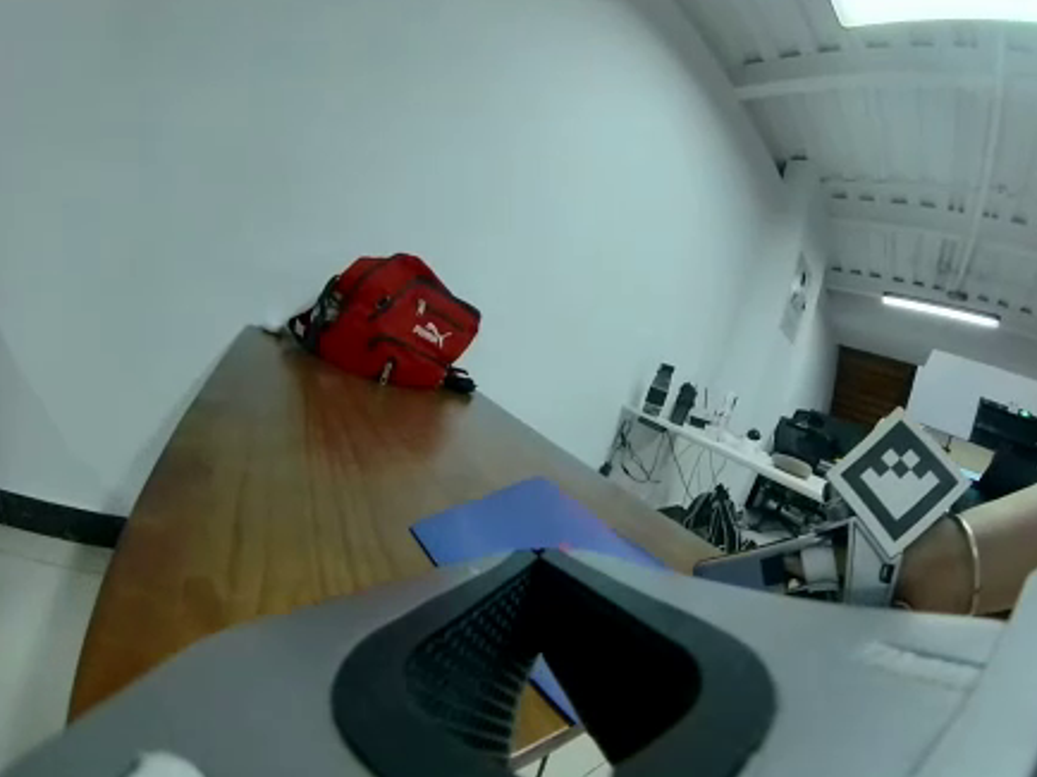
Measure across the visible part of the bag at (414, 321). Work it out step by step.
True size ≈ 40.3 cm
Edge pixels: (311, 310), (477, 328)
Size in pixels = √((477 − 311)² + (328 − 310)²) = 167 px
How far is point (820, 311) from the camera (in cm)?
352.3
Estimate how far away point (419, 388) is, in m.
0.792
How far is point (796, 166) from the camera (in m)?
2.094
